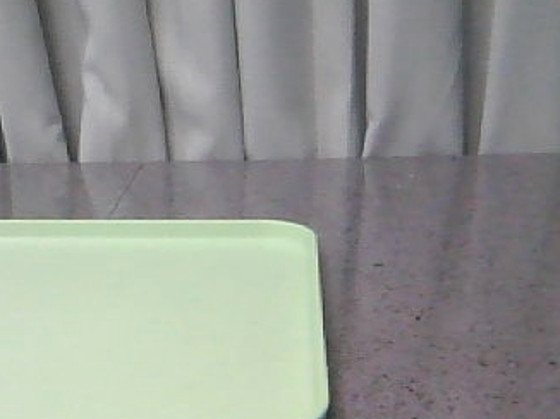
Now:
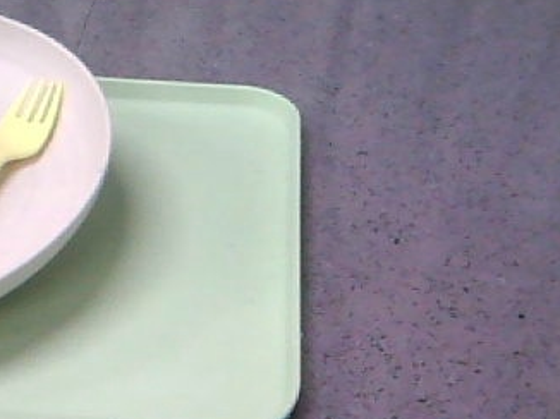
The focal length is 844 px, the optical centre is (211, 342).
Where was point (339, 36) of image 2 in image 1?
[349, 199]
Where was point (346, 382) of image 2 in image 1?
[377, 413]
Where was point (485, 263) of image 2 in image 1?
[509, 329]
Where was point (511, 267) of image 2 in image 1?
[536, 331]
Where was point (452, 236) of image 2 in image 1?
[473, 313]
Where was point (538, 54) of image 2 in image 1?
[537, 202]
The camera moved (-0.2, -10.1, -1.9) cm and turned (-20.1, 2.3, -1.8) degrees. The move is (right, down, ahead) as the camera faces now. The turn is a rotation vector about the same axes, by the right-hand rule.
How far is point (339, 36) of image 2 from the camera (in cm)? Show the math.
Match in image 1: (349, 199)
Lens distortion: small
Without the rotation = (349, 199) rotated by (20.1, -2.3, 1.8) degrees = (340, -133)
Disparity in y = -133 - 36 = -169 px
Pixels from centre = -133 - 342 = -475 px
Depth = (focal length * move down - pixels from centre * move ahead) / disparity = (844 * (-10.1) - (-475) * (-1.9)) / (-169) = (-8524.4 - 902.5) / (-169) = -9426.9 / (-169) = 55.8 cm
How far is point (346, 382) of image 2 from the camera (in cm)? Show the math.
Match in image 1: (377, 413)
Lens distortion: small
Without the rotation = (377, 413) rotated by (20.1, -2.3, 1.8) degrees = (349, 117)
Disparity in y = 117 - 382 = -265 px
Pixels from centre = 117 - 342 = -225 px
Depth = (focal length * move down - pixels from centre * move ahead) / disparity = (844 * (-10.1) - (-225) * (-1.9)) / (-265) = (-8524.4 - 427.5) / (-265) = -8951.9 / (-265) = 33.8 cm
